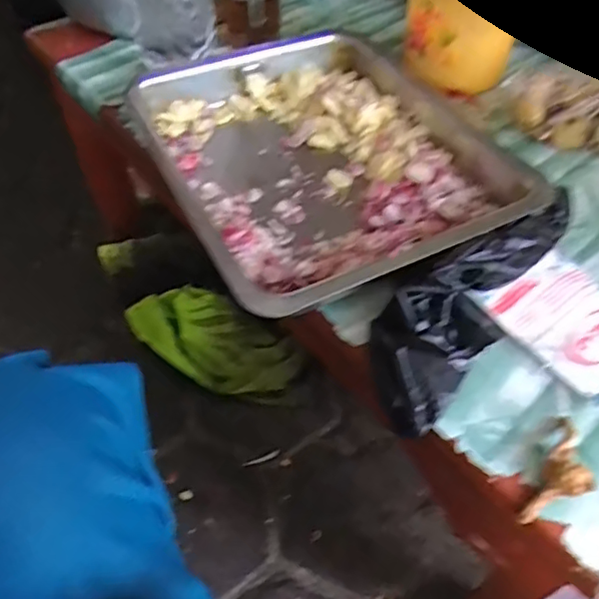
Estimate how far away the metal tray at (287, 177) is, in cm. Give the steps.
Edge pixels: (228, 288), (522, 161)
Physical size ≈ 28.4 cm
Apparent size = √((522 − 228)² + (288 − 161)²) = 320 px
Focal length ≈ 580 px
Distance = focal length × physical size ÷ apparent size = 580 × 28.4 ÷ 320 = 51.5 cm
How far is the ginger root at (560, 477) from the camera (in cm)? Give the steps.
Edge pixels: (566, 416), (528, 524)
Physical size ≈ 6.9 cm
Apparent size = √((566 − 528)² + (524 − 416)²) = 114 px
Distance = focal length × physical size ÷ apparent size = 580 × 6.9 ÷ 114 = 35.1 cm
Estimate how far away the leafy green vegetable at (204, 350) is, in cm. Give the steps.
Edge pixels: (136, 303), (285, 395)
Physical size ≈ 23.9 cm
Apparent size = √((285 − 136)² + (395 − 303)²) = 175 px
Distance = focal length × physical size ÷ apparent size = 580 × 23.9 ÷ 175 = 79.2 cm
